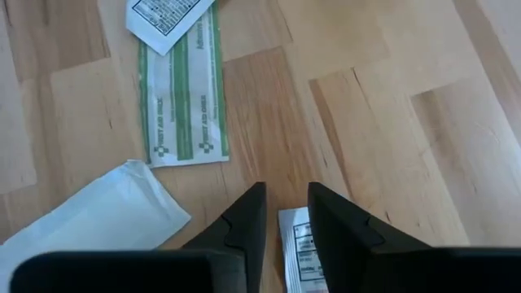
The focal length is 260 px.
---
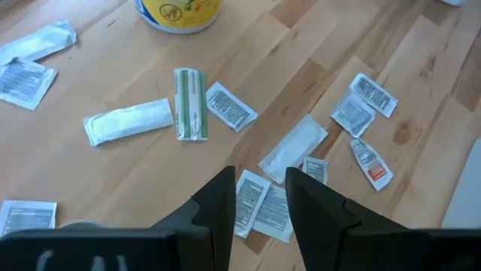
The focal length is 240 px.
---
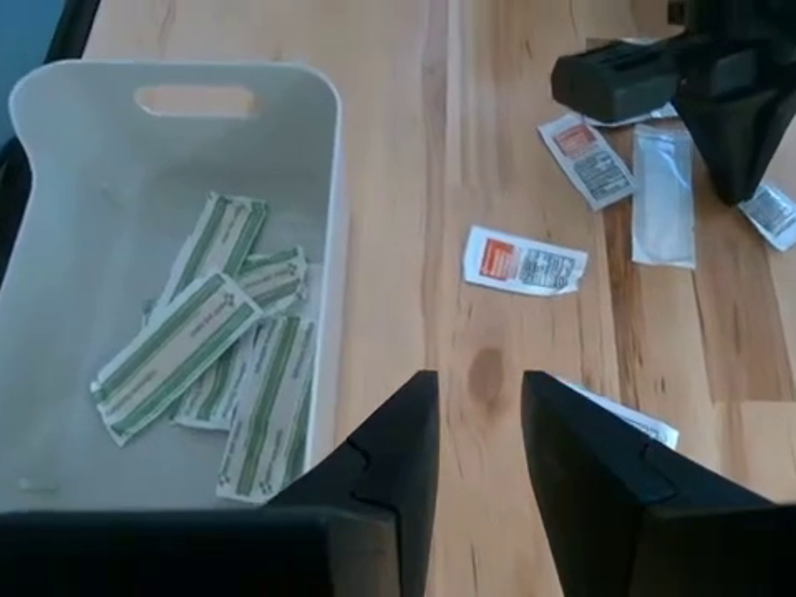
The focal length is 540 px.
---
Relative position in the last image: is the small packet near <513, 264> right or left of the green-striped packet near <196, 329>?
right

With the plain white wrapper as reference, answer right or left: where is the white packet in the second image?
left

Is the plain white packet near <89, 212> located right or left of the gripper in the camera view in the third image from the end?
left

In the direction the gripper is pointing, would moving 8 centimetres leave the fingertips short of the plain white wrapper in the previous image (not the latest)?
Yes.

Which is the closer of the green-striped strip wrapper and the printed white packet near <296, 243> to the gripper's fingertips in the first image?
printed white packet

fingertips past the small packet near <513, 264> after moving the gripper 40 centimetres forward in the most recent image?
Yes.

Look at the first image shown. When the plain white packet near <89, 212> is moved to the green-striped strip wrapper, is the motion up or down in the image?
up

